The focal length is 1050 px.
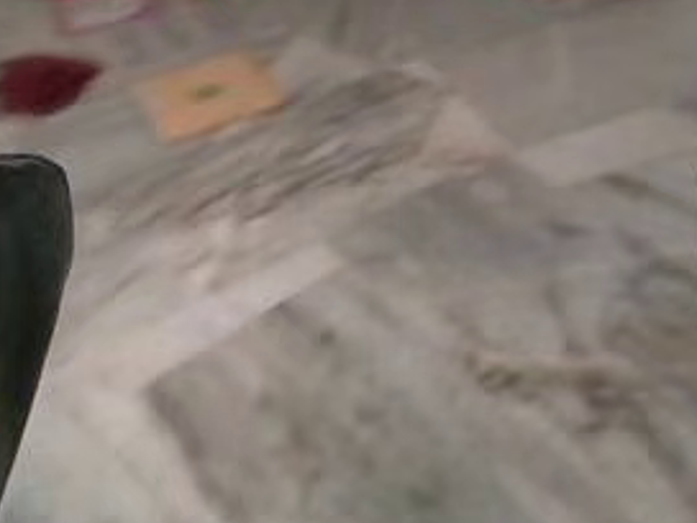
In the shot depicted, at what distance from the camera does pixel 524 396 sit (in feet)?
3.746

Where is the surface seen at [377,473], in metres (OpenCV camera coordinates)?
(0.030, 0.211, 1.085)

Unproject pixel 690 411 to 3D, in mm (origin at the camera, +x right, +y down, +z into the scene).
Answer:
(353, 153, 1105)

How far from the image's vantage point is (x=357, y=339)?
1.230 meters

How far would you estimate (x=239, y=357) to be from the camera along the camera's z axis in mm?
1228

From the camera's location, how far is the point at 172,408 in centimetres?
118.0

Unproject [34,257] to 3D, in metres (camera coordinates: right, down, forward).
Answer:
(-0.028, 0.000, 0.093)

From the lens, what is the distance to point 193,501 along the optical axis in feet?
3.555

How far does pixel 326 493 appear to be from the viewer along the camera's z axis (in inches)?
42.20

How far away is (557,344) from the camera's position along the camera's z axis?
119.6 cm

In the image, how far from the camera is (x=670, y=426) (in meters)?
1.094

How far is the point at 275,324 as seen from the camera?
1263 mm
